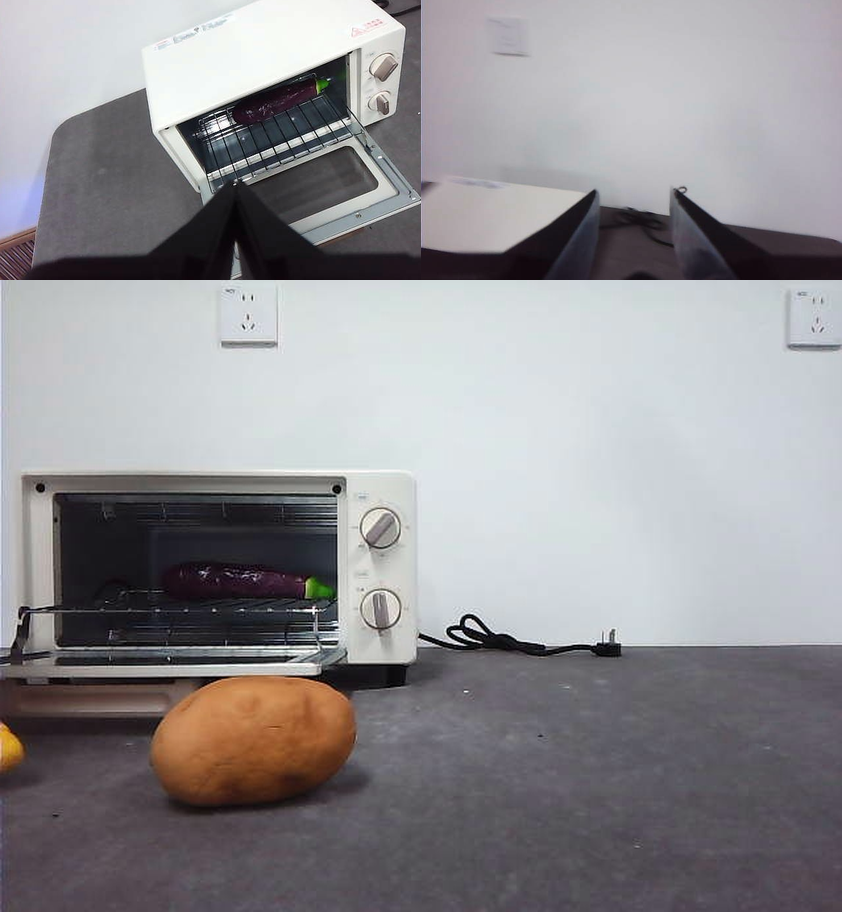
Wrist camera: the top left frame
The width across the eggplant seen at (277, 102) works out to 0.04 m.
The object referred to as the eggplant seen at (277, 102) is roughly 0.17 m long.
